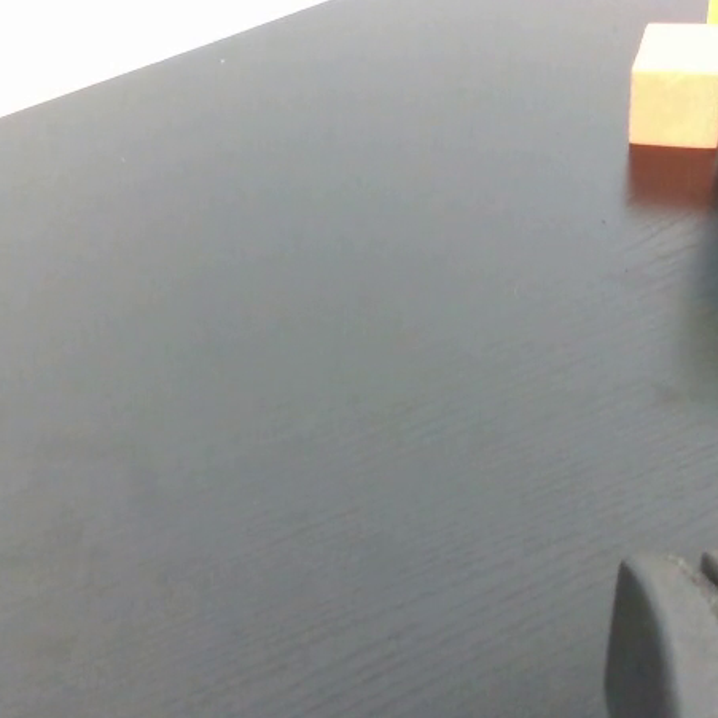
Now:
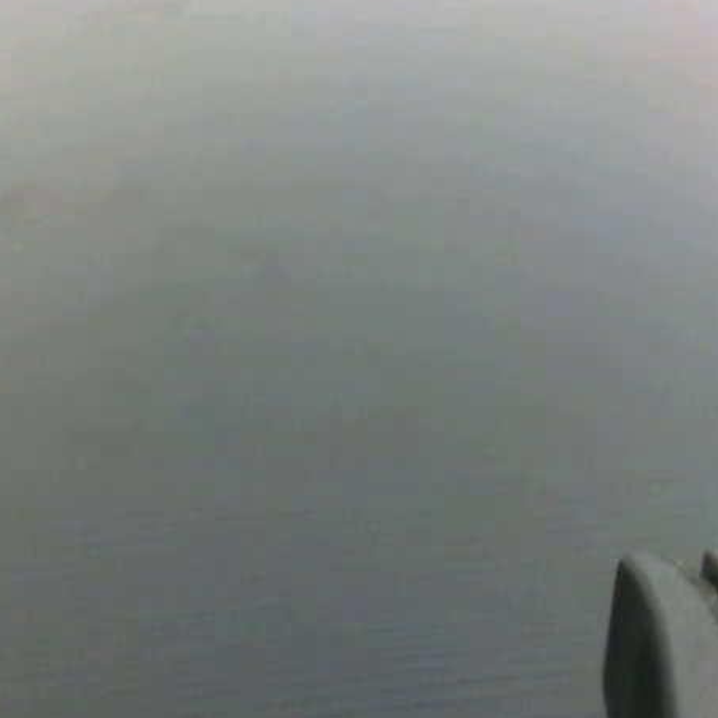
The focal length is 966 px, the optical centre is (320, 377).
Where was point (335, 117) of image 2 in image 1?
[149, 284]
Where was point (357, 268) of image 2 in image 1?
[213, 466]
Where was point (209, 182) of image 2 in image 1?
[55, 403]
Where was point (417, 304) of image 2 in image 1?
[274, 493]
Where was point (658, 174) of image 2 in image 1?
[443, 270]
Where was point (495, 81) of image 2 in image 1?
[282, 195]
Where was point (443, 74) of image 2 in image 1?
[233, 199]
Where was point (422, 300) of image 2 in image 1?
[277, 486]
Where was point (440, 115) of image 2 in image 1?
[242, 253]
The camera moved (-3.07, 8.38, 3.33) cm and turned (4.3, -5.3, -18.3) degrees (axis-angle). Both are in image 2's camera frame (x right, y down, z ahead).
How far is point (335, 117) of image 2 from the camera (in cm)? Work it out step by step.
Match in image 1: (149, 284)
Lens distortion: small
With the camera's turn undone = (149, 284) rotated by (-4.3, 5.3, 18.3) degrees = (265, 322)
Parallax in y = 322 - 117 = 205 px
Pixels from centre = 322 - 377 = -55 px
Depth = (focal length * move down - pixels from centre * move ahead) / parallax = (966 * 8.38 - (-55) * 3.33) / 205 = (8095.08 - (-183.15)) / 205 = 8278.23 / 205 = 40.4 cm
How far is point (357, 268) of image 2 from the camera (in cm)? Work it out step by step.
Match in image 1: (213, 466)
Lens distortion: small
With the camera's turn undone = (213, 466) rotated by (-4.3, 5.3, 18.3) degrees = (267, 513)
Parallax in y = 513 - 268 = 245 px
Pixels from centre = 513 - 377 = 136 px
Depth = (focal length * move down - pixels from centre * move ahead) / parallax = (966 * 8.38 - 136 * 3.33) / 245 = (8095.08 - 452.88) / 245 = 7642.2 / 245 = 31.2 cm
